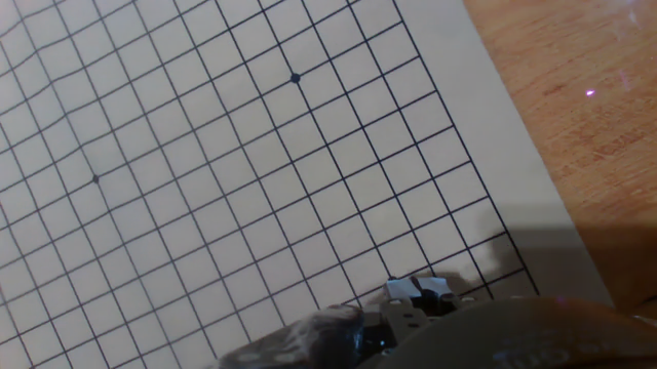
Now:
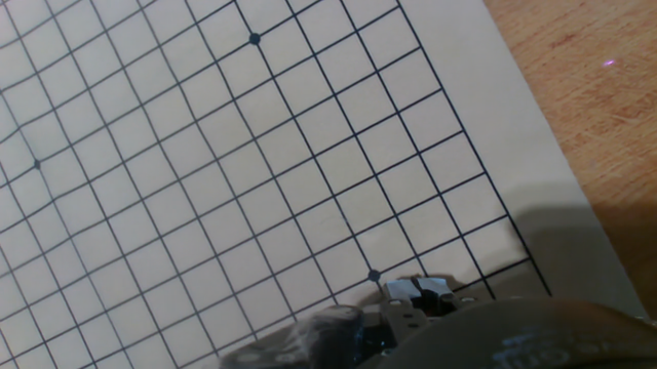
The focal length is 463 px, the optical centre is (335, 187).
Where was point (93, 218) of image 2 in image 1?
[146, 228]
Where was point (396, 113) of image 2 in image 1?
[415, 144]
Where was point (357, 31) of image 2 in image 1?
[383, 75]
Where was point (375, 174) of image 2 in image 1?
[395, 195]
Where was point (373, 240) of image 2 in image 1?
[392, 250]
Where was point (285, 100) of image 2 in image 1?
[320, 131]
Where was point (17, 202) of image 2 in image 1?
[75, 212]
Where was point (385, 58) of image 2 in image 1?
[406, 99]
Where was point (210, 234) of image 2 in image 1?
[251, 243]
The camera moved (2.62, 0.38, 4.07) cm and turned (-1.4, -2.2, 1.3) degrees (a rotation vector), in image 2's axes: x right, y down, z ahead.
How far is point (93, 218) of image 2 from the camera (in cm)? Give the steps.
Match in image 1: (146, 228)
Lens distortion: small
With the camera's turn undone = (146, 228) rotated by (1.4, 2.2, -1.3) degrees = (168, 220)
Parallax in x = 168 − 93 = 75 px
Pixels from centre = 168 − 335 = -167 px
Depth = (focal length × move right − pixels from centre × move ahead) / parallax = (463 × 2.62 − (-167) × 4.07) / 75 = (1213.06 − (-679.69)) / 75 = 1892.75 / 75 = 25.2 cm
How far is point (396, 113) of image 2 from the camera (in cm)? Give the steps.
Match in image 1: (415, 144)
Lens distortion: small
With the camera's turn undone = (415, 144) rotated by (1.4, 2.2, -1.3) degrees = (433, 130)
Parallax in x = 433 − 396 = 37 px
Pixels from centre = 433 − 335 = 98 px
Depth = (focal length × move right − pixels from centre × move ahead) / parallax = (463 × 2.62 − 98 × 4.07) / 37 = (1213.06 − 398.86) / 37 = 814.2 / 37 = 22.0 cm
